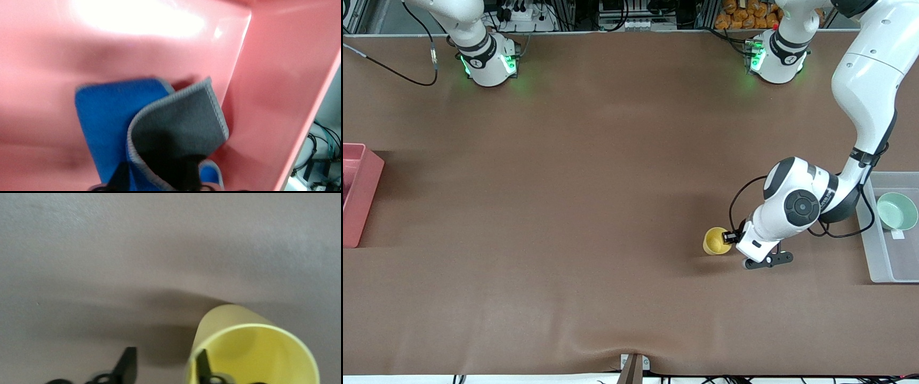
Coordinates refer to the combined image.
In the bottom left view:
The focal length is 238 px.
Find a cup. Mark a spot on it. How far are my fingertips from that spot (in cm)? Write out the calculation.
Where the fingertips would meet: at (165, 369), depth ≈ 16.4 cm
Cup: at (254, 357), depth ≈ 19.6 cm
Forward = object depth - fingertip depth = 19.6 - 16.4 = 3.2 cm
Right of the fingertips ≈ 7.2 cm
Down from the fingertips ≈ 0.2 cm
Distance = sqrt(forward^2 + right^2 + down^2) = sqrt(3.2^2 + 7.2^2 + 0.2^2) = 7.9 cm
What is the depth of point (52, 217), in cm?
18.4
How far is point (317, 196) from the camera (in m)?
0.196
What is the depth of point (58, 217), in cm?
18.4
